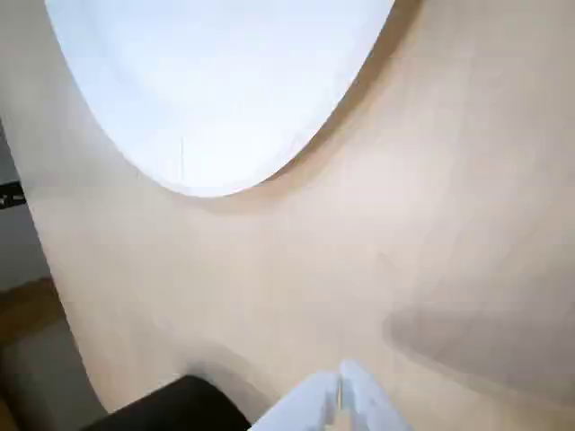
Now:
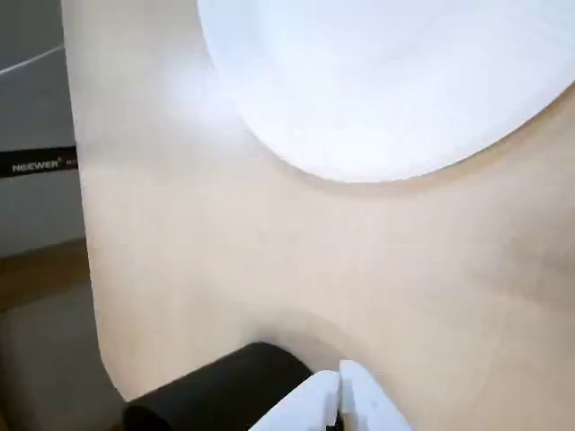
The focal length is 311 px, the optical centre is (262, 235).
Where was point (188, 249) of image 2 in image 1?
[119, 277]
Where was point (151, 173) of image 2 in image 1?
[74, 202]
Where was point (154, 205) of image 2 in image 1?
[84, 234]
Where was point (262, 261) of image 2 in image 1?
[174, 291]
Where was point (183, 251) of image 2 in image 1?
[116, 280]
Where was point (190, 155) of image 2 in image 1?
[96, 182]
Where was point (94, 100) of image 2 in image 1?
[20, 132]
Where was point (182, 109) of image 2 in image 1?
[79, 134]
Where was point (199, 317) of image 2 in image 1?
[143, 346]
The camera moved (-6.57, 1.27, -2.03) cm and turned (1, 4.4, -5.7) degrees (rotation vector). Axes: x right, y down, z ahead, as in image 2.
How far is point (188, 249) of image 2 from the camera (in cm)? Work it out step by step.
Match in image 1: (119, 277)
Lens distortion: small
Without the rotation = (119, 277) rotated by (-1, -4.4, 5.7) degrees = (85, 268)
Parallax in x = 85 - 188 = -103 px
Pixels from centre = 85 - 262 = -177 px
Depth = (focal length × move right - pixels from centre × move ahead) / parallax = (311 × (-6.57) - (-177) × (-2.03)) / (-103) = (-2043.27 - 359.31) / (-103) = -2402.58 / (-103) = 23.3 cm
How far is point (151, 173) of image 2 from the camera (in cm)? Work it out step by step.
Match in image 1: (74, 202)
Lens distortion: small
Without the rotation = (74, 202) rotated by (-1, -4.4, 5.7) degrees = (45, 185)
Parallax in x = 45 - 151 = -106 px
Pixels from centre = 45 - 262 = -217 px
Depth = (focal length × move right - pixels from centre × move ahead) / parallax = (311 × (-6.57) - (-217) × (-2.03)) / (-106) = (-2043.27 - 440.51) / (-106) = -2483.78 / (-106) = 23.4 cm
